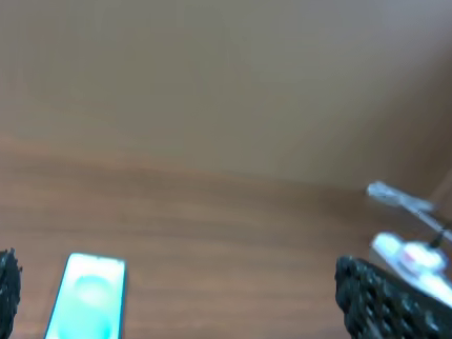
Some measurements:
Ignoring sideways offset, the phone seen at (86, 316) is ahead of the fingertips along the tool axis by 16.3 centimeters.
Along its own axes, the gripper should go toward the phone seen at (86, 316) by 9.8 centimeters left and 22.9 centimeters down.
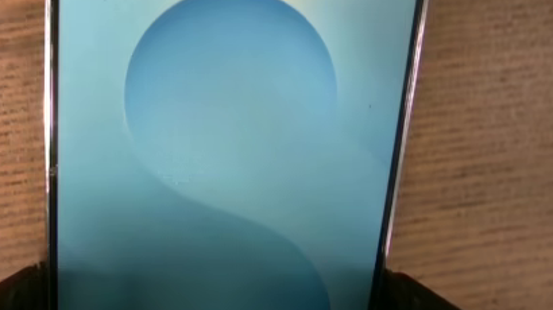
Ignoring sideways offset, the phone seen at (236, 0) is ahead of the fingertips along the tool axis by 1.1 centimeters.
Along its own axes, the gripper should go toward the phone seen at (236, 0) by 0.4 centimeters right and 6.0 centimeters up.
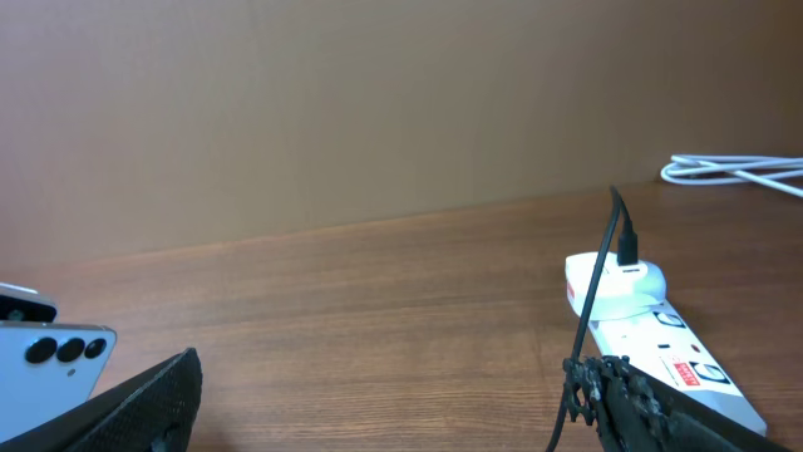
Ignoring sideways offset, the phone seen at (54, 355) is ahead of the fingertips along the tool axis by 9.6 centimeters.
